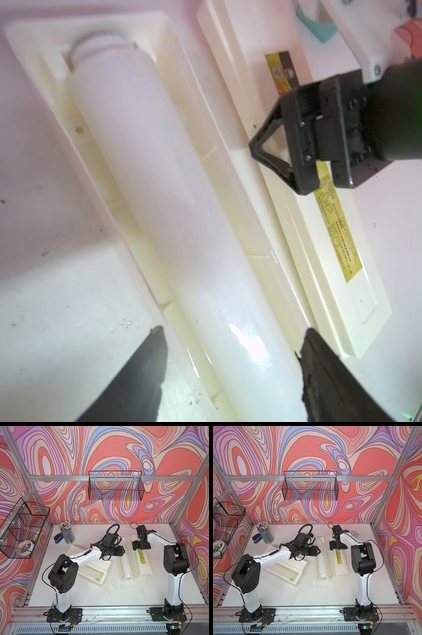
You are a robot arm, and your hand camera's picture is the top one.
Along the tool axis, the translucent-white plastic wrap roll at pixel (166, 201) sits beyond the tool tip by 7 cm.
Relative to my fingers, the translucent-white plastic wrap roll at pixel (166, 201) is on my left.
